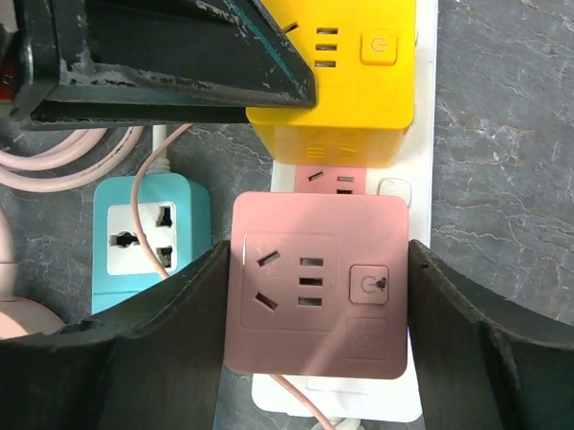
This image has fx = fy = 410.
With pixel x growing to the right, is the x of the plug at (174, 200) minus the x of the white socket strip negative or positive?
Negative
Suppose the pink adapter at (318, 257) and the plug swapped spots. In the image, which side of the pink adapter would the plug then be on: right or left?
Right
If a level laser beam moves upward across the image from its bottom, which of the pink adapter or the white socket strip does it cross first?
The white socket strip
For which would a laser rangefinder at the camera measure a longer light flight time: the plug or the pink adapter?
The plug
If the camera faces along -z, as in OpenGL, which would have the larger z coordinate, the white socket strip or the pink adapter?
The pink adapter
